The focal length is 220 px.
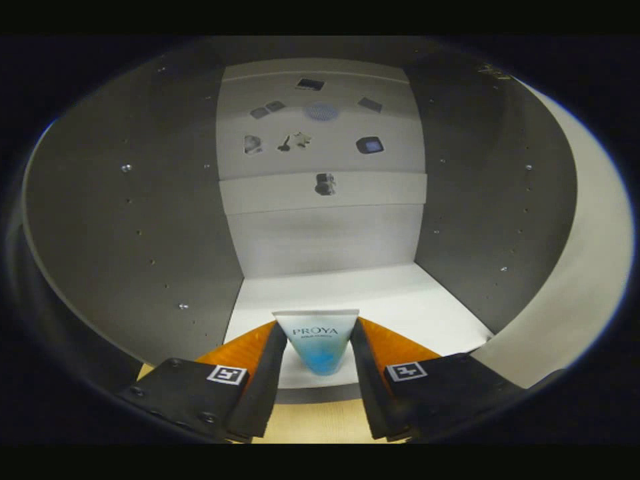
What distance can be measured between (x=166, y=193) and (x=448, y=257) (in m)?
0.425

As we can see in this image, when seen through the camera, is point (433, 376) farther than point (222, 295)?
No

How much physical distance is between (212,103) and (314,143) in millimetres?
222

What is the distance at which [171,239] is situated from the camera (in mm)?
193

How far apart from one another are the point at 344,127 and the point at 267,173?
0.176 metres

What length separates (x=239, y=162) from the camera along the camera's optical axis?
363 millimetres

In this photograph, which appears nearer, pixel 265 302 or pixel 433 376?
pixel 433 376

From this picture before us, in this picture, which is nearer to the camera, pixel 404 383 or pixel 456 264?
pixel 404 383

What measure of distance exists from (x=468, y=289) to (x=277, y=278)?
35.7 cm

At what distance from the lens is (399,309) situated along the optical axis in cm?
31.5

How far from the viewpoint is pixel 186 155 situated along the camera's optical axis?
0.757ft

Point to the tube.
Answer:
(318, 340)

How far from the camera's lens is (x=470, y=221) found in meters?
0.263

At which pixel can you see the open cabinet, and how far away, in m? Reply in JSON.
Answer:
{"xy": [325, 240], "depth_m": 0.442}

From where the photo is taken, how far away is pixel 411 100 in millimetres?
326

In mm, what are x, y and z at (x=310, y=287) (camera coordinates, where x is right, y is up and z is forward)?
(-18, -101, 397)

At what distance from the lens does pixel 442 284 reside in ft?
1.148

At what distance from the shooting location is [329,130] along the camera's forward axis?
0.356 metres

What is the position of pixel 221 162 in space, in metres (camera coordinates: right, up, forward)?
(-0.182, 0.168, 0.355)
